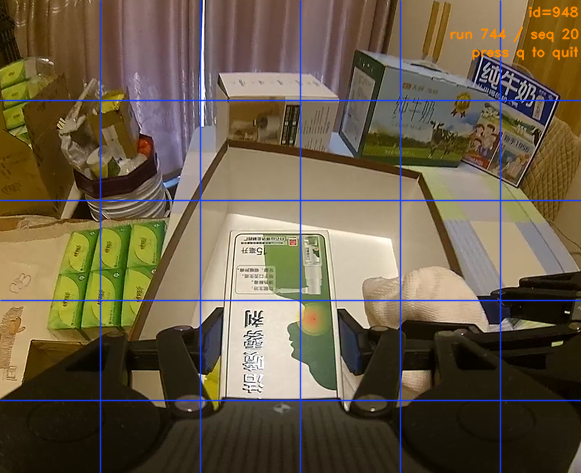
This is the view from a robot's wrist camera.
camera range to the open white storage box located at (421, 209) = 32.6 centimeters
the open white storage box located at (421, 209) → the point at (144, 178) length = 83.3 centimeters
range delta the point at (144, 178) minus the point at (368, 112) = 38.7 centimeters
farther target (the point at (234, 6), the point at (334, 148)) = the point at (234, 6)
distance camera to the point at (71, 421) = 4.1 centimeters
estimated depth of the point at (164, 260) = 20.9 centimeters
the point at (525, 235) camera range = 48.2 centimeters
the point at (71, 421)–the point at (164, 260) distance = 17.5 centimeters
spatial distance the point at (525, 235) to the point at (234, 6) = 130.1 centimeters
